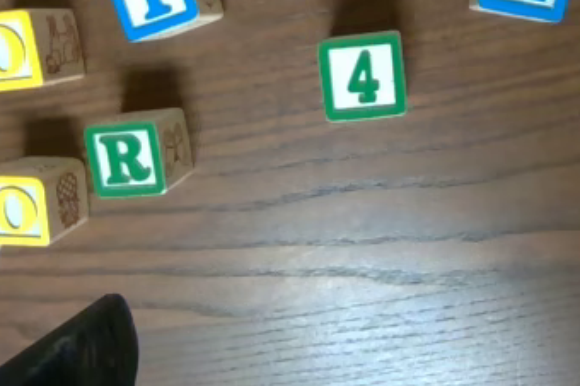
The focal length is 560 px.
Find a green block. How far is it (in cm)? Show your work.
Position in the image: (362, 67)
Opposite edges: (358, 37), (368, 118)
Apparent size = sqrt((368 - 358)^2 + (118 - 37)^2) = 82 px
Physical size ≈ 3.0 cm
Depth = focal length * physical size / apparent size = 560 * 3.0 / 82 = 20.5 cm
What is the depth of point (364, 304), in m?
0.252
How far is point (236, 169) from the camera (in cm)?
24.5
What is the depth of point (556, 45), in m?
0.222
